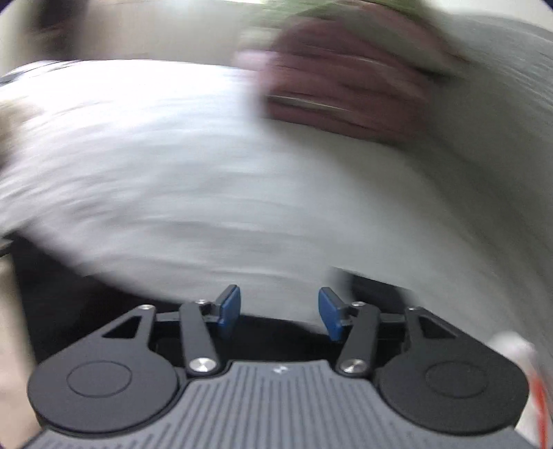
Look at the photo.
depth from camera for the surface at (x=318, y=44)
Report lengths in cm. 54.6 centimetres
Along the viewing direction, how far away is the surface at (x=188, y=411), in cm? 4.1 centimetres
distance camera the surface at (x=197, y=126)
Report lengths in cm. 47.1 centimetres
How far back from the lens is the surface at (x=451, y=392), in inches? 1.6 inches
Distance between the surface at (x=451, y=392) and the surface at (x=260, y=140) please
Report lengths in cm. 50.2 centimetres
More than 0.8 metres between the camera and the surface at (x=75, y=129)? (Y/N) N
